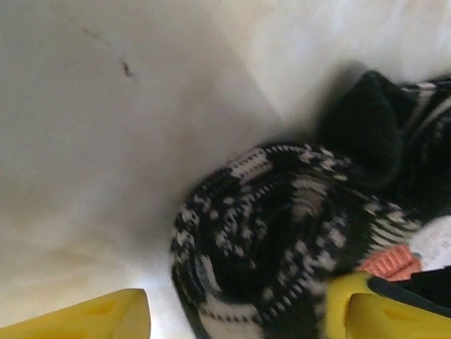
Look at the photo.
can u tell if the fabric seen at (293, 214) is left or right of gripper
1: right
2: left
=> 1: right
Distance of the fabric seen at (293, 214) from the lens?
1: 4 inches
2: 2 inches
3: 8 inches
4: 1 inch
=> 1: 4 inches
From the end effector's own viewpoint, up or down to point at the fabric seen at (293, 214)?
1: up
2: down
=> 1: up
